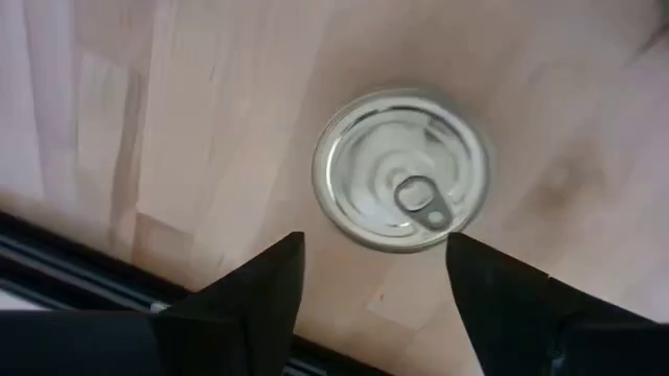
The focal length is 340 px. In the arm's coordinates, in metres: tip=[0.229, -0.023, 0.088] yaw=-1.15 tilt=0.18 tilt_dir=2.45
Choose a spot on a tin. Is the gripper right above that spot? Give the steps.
Tin: at (404, 168)
Spot straight below the gripper: (378, 178)
Offset right in the picture ≈ 0.011 m
Offset up in the picture ≈ 0.006 m
Picture right, in the arm's axes = (cos(yaw), sin(yaw)) = (cos(-1.15), sin(-1.15)) = (0.408, -0.913)
Picture up, in the arm's axes = (-sin(yaw), cos(yaw)) = (0.913, 0.408)
Move = offset right × picture right + offset up × picture up = 0.011 × (0.408, -0.913) + 0.006 × (0.913, 0.408) = (0.010, -0.008) m
New position = tip + move = (0.229, -0.023) + (0.010, -0.008) = (0.239, -0.031) m
Length of the move = √(0.010² + (-0.008)²) = 0.013 m
Lined up (within 0.02 m)? 0.013 < 0.02, so yes
